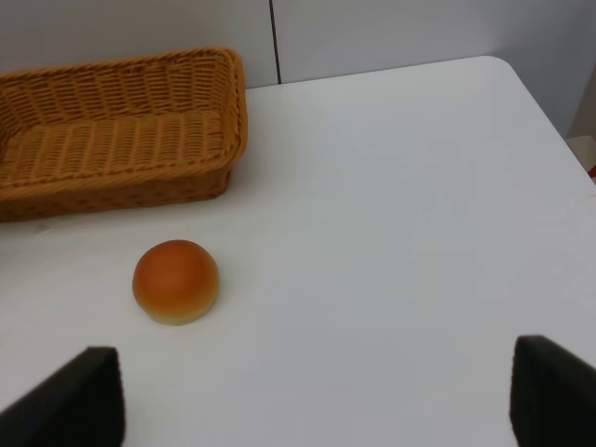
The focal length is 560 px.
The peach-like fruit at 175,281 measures 6.6 cm across.
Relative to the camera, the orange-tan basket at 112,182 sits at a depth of 47.6 cm.
